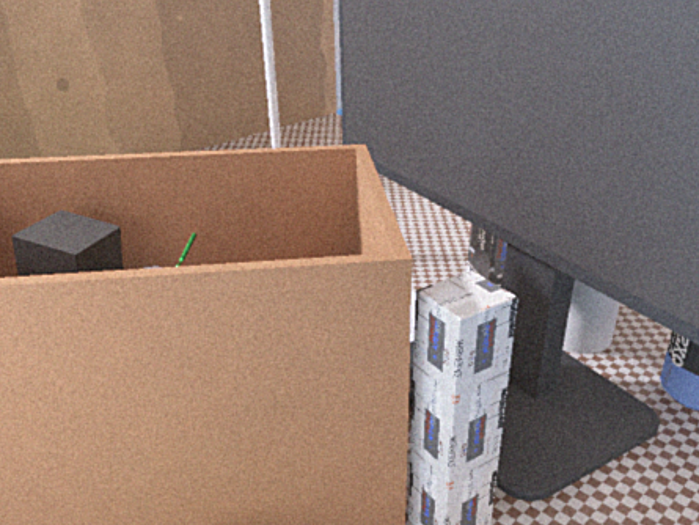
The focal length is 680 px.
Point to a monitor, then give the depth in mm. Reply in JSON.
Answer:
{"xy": [643, 151], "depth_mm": 416}

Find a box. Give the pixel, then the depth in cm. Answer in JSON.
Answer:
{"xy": [457, 406], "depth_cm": 39.2}

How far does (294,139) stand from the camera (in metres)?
1.304

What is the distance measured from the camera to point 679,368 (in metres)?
0.574

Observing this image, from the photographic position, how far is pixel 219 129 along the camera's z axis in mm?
1274

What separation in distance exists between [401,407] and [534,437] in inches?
7.21

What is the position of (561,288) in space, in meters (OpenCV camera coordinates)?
(0.170, 0.021, 0.535)

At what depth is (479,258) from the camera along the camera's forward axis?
0.771 metres

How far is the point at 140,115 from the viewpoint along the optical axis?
1.158 metres

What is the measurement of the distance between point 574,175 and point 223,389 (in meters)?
0.275

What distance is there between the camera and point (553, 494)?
0.493 m

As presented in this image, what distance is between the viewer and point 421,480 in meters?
0.447

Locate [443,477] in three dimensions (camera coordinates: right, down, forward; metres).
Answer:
(0.060, 0.136, 0.421)

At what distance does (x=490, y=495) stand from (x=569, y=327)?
25.2cm

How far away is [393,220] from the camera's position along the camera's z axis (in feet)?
1.340
